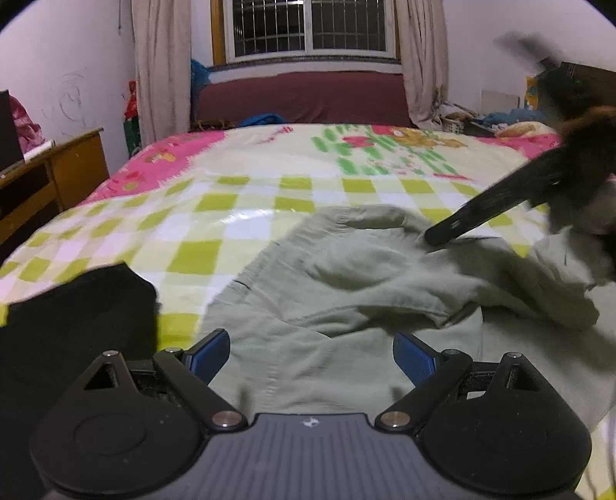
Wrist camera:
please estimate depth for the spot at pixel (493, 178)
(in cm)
58.1 cm

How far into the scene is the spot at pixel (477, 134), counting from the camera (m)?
1.419 m

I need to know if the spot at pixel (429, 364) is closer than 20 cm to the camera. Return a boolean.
true

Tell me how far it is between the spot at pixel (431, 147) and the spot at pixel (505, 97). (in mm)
1652 mm

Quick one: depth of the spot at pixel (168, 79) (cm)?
159.4 cm

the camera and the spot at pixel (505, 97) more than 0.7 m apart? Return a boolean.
true

